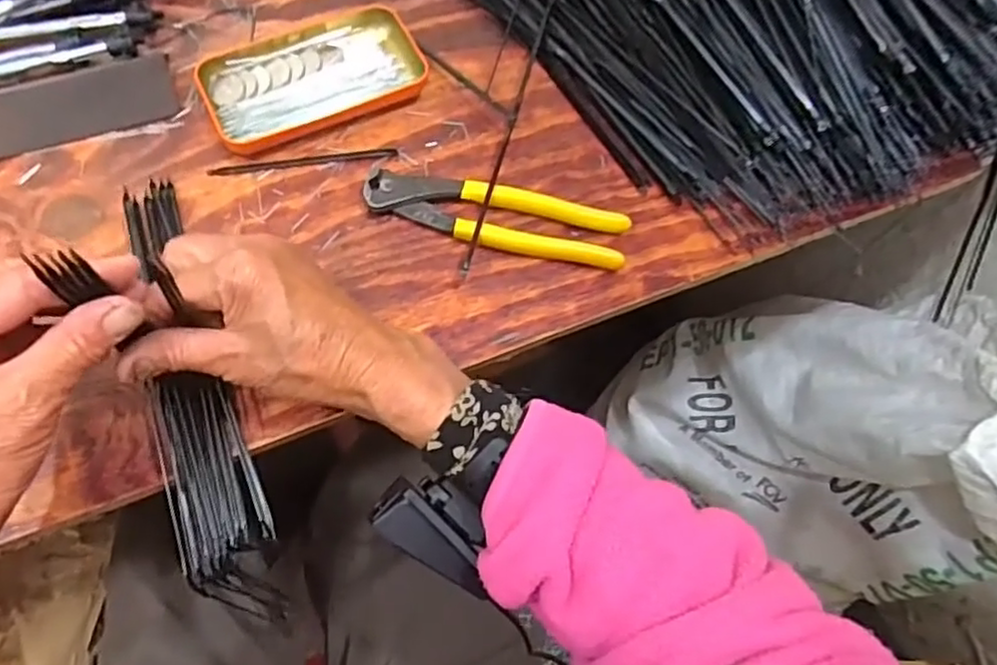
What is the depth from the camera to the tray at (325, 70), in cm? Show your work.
Opposite edges: (207, 113), (416, 42)
True size across the view ≈ 14.9 cm
Size in pixels = √((416 − 207)² + (113 − 42)²) = 221 px
Focal length ≈ 680 px
Depth = focal length × true size ÷ size in pixels = 680 × 14.9 ÷ 221 = 45.8 cm
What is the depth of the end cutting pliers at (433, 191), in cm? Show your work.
Opposite edges: (361, 194), (622, 253)
True size across the view ≈ 16.7 cm
Size in pixels = √((622 − 361)² + (253 − 194)²) = 268 px
Depth = focal length × true size ÷ size in pixels = 680 × 16.7 ÷ 268 = 42.4 cm
